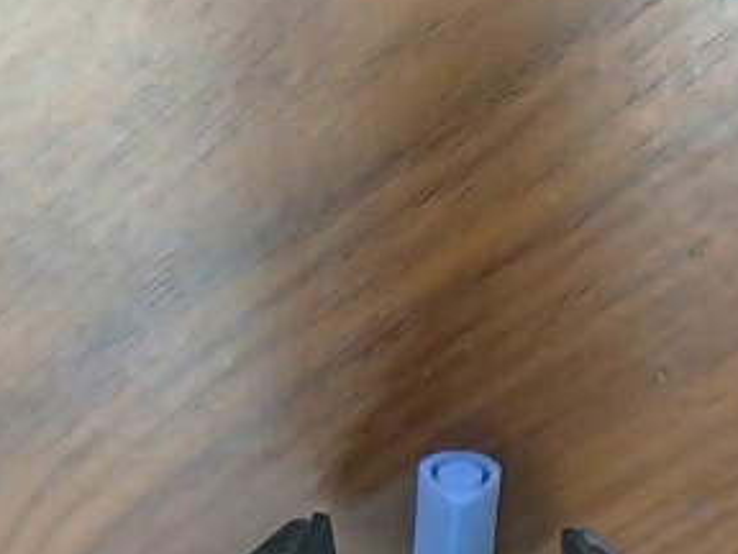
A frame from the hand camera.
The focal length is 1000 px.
For point (139, 406) and point (483, 129), how much farther from the camera is the first? (Unit: m) Answer in JSON. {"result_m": 0.022}
What is the direct line distance between point (267, 444) and point (585, 1)? (Unit: m) Answer in JSON. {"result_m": 0.078}
Pick the farther one: point (267, 444) or point (416, 67). Answer in JSON. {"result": "point (267, 444)"}
Depth of point (339, 493) from the viewer? (Unit: m) Answer in JSON. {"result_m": 0.156}
